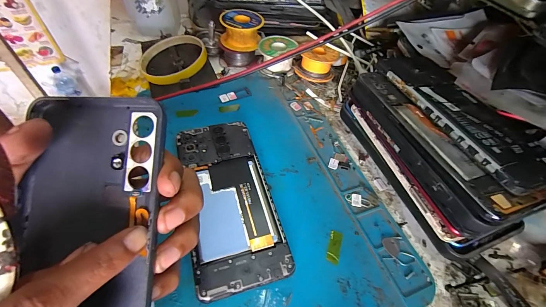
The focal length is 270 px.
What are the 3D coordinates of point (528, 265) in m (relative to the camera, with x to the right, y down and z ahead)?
(0.207, 0.091, 0.216)

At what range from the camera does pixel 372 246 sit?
0.716ft

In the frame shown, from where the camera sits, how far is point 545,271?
0.693 ft

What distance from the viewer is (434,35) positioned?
0.317 metres

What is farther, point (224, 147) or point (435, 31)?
point (435, 31)

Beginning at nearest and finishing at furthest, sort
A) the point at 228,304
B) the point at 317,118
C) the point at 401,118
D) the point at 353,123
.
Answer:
the point at 228,304 → the point at 401,118 → the point at 353,123 → the point at 317,118

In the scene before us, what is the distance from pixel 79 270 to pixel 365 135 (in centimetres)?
23.3

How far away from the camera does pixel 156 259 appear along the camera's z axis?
0.129m

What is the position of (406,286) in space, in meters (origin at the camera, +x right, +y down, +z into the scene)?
(0.101, 0.100, 0.201)

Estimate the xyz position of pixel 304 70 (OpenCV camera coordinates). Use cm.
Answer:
(4.1, -10.6, 34.3)

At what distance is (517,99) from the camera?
0.238 meters

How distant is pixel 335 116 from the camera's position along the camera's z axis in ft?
1.027

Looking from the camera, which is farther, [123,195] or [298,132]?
[298,132]

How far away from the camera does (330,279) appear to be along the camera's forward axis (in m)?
0.200

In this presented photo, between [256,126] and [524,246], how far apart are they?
0.262 meters

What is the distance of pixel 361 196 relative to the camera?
246mm

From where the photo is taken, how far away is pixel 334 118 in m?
0.311

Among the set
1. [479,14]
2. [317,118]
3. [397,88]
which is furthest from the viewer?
[479,14]

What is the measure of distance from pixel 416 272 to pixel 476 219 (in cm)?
6.7

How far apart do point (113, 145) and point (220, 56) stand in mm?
264

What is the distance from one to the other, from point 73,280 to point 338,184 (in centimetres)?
20.5

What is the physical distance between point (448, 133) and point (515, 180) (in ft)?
0.164

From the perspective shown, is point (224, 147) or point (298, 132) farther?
point (298, 132)
